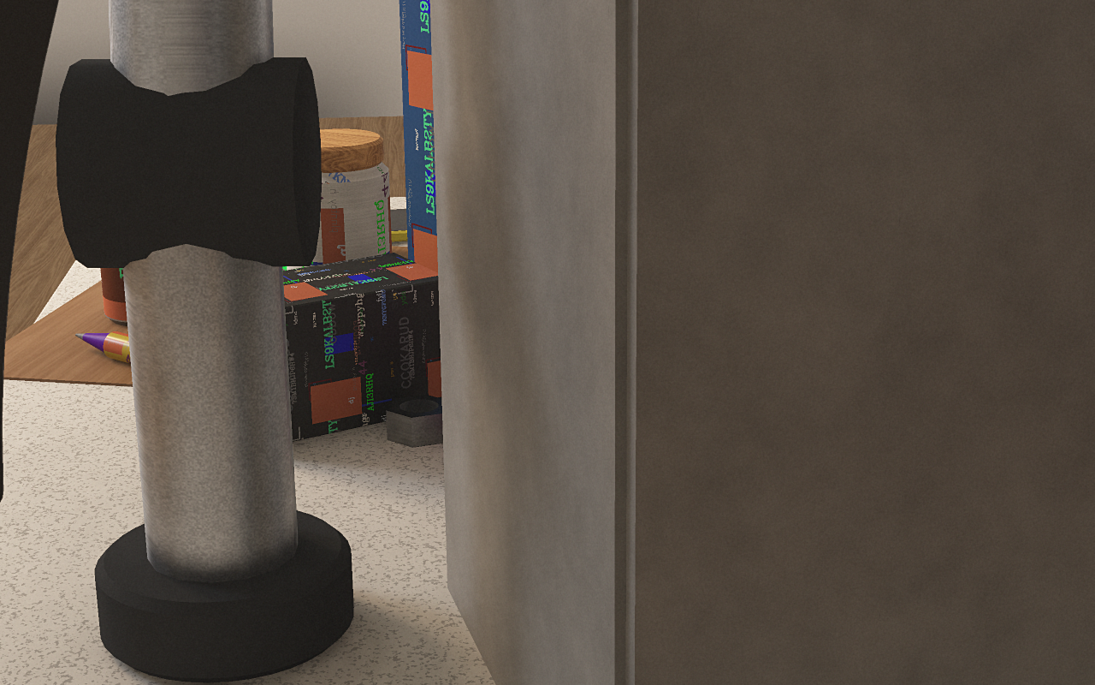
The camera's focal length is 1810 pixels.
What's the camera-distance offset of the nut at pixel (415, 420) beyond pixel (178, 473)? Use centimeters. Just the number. 24.5
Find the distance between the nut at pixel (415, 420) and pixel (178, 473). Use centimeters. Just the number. 25.6
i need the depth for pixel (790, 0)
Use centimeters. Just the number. 48.2
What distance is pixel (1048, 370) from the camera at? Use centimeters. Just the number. 53.8
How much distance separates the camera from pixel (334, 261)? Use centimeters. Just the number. 105.4
